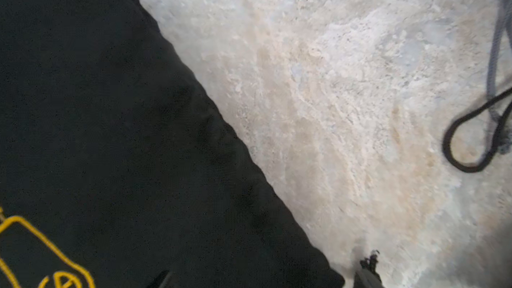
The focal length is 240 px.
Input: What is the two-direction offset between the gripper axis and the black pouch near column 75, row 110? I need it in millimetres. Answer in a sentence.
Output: The sideways and vertical offset from the gripper's axis to the black pouch near column 75, row 110 is 89 mm left and 50 mm up.
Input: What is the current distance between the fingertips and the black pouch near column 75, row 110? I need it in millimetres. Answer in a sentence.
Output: Distance from the claw tips to the black pouch near column 75, row 110 is estimated at 112 mm.
